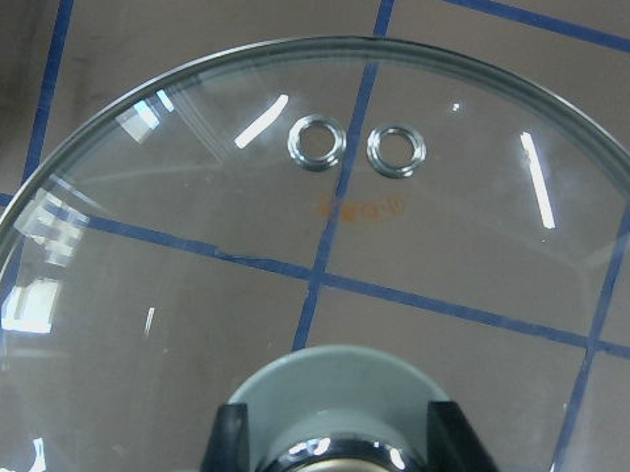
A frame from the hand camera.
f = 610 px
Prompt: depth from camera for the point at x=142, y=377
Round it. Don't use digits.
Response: forty centimetres

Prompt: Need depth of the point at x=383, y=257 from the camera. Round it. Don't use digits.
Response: forty-nine centimetres

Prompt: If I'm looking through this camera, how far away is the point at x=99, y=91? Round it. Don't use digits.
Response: forty-six centimetres

